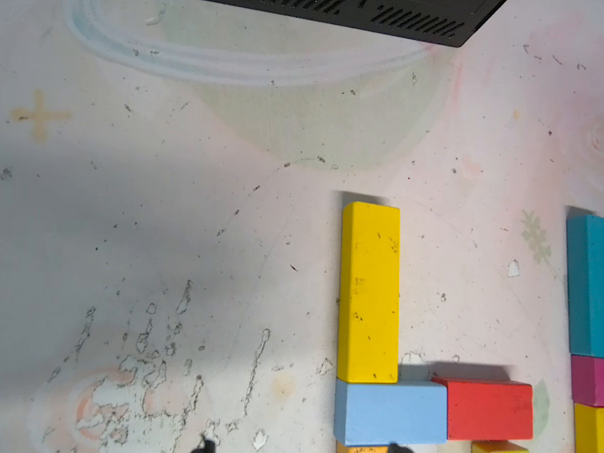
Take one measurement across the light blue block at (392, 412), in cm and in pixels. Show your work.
True span ≈ 6.2 cm
Edge pixels: (335, 412), (447, 412)
Apparent span = 447 - 335 = 112 px
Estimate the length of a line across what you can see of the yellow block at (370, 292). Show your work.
True span ≈ 3.2 cm
Edge pixels: (340, 292), (399, 293)
Apparent span = sqrt((399 - 340)^2 + (293 - 292)^2) = 59 px
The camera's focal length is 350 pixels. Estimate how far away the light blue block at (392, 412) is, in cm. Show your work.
Distance from the camera = focal length * true span / apparent span = 350 * 6.2 / 112 = 19.4 cm
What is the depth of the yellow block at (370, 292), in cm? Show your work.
Distance from the camera = focal length * true span / apparent span = 350 * 3.2 / 59 = 19.0 cm
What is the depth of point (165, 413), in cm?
16.5
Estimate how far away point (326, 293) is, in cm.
19.4
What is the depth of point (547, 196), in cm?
24.9
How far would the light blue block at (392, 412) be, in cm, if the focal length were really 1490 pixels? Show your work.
Distance from the camera = focal length * true span / apparent span = 1490 * 6.2 / 112 = 82.5 cm
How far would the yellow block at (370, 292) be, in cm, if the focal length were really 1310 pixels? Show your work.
Distance from the camera = focal length * true span / apparent span = 1310 * 3.2 / 59 = 71.1 cm
